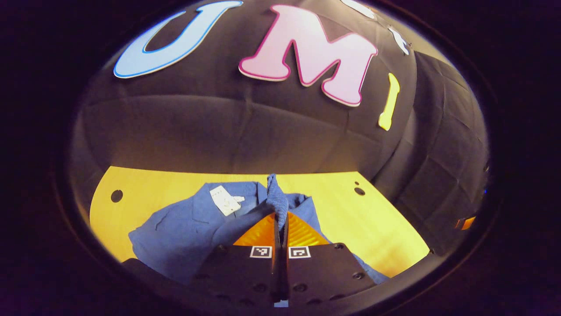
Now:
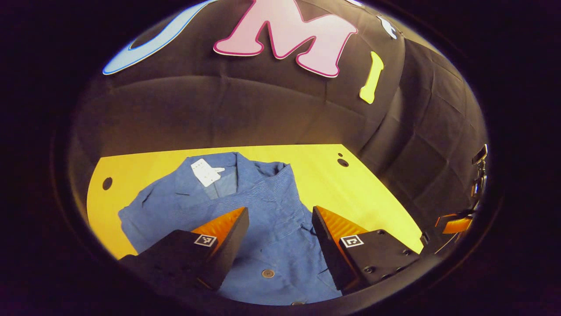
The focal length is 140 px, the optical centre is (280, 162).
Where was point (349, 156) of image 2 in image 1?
[365, 184]
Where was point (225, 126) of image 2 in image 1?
[247, 153]
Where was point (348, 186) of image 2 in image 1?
[366, 215]
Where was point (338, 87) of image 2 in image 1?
[359, 116]
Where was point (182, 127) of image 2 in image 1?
[201, 151]
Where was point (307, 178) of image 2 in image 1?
[327, 209]
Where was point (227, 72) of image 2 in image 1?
[251, 97]
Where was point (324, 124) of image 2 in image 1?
[343, 153]
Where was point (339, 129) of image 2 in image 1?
[357, 157]
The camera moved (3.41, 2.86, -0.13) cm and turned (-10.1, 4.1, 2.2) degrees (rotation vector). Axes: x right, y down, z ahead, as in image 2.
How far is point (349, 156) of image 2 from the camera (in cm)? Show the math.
Match in image 1: (365, 184)
Lens distortion: too large to triangulate
Depth ≈ 57.1 cm
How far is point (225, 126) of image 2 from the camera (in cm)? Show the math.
Match in image 1: (247, 153)
Lens distortion: too large to triangulate
Depth ≈ 38.5 cm
